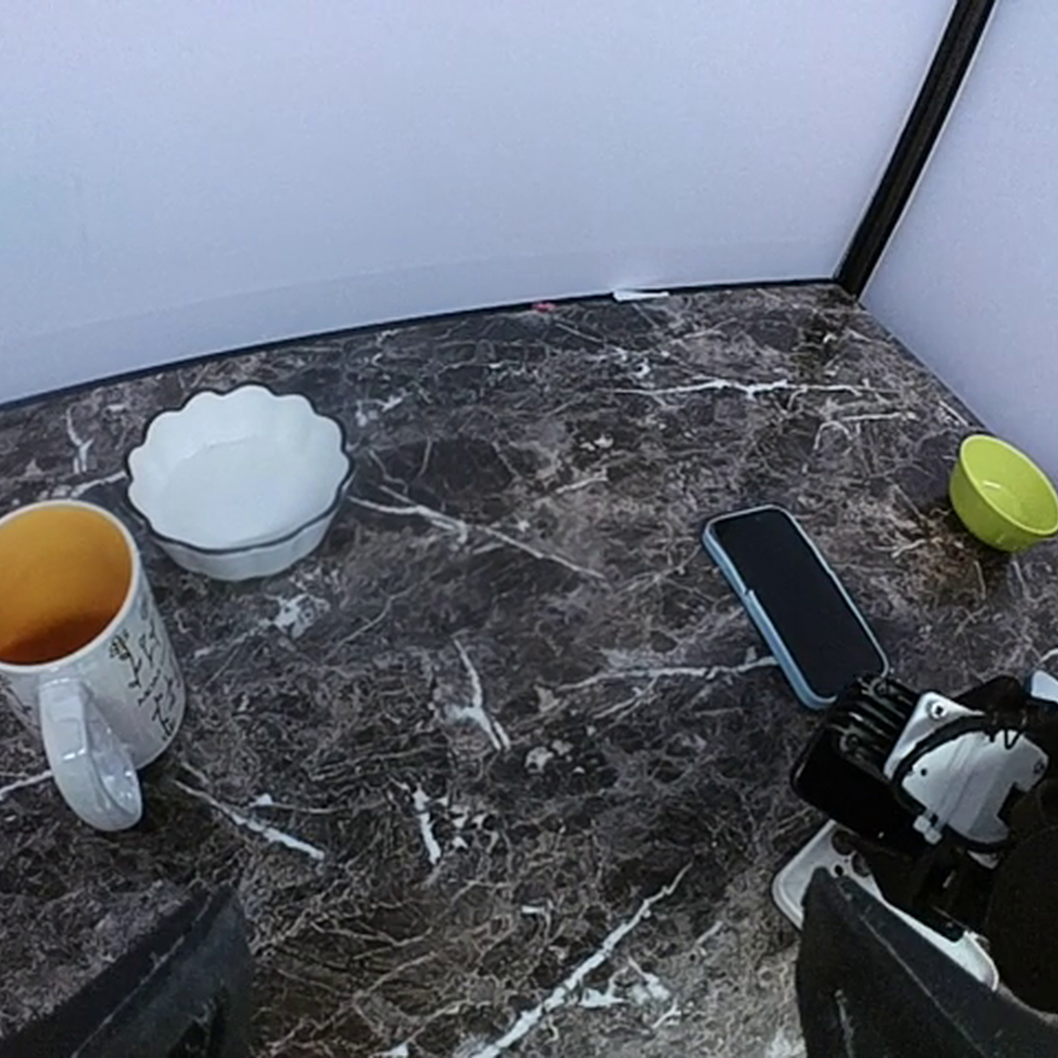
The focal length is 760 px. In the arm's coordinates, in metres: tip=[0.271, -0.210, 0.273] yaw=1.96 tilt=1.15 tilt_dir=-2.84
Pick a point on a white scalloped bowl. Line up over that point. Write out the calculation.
White scalloped bowl: at (241, 474)
Spot straight below the gripper: (416, 1035)
Error right in the picture ≈ -0.133 m
Error up in the picture ≈ 0.315 m
Picture right, in the arm's axes = (cos(yaw), sin(yaw)) = (cos(1.96), sin(1.96)) = (-0.379, 0.925)
Picture up, in the arm's axes = (-sin(yaw), cos(yaw)) = (-0.925, -0.379)
Move = error right × picture right + error up × picture up = -0.133 × (-0.379, 0.925) + 0.315 × (-0.925, -0.379) = (-0.241, -0.242) m
Target = tip + move = (0.271, -0.210) + (-0.241, -0.242) = (0.030, -0.452) m
Distance to move = √((-0.241)² + (-0.242)²) = 0.342 m
Lined up to begin with (within 0.02 m)? 0.342 ≥ 0.02, so no
